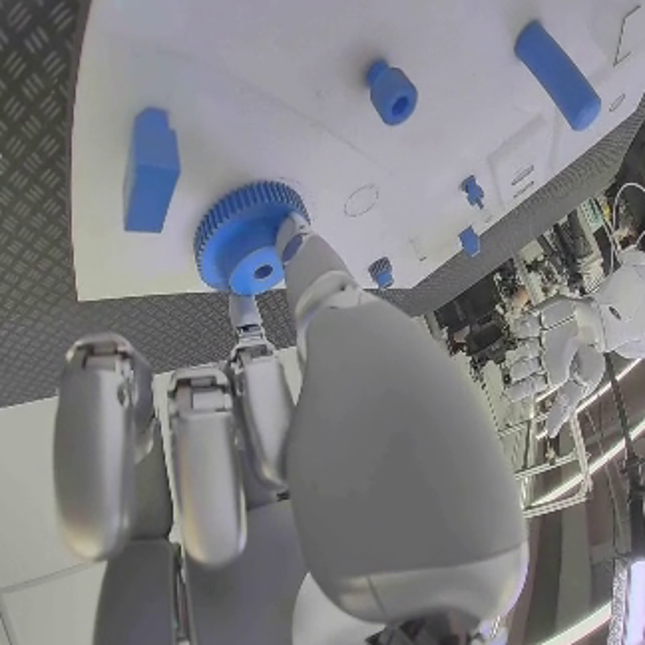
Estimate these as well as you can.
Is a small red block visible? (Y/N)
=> N
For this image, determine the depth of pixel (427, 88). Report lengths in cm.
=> 9.3 cm
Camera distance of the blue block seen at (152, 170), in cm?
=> 5.5 cm
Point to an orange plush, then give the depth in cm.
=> Not visible
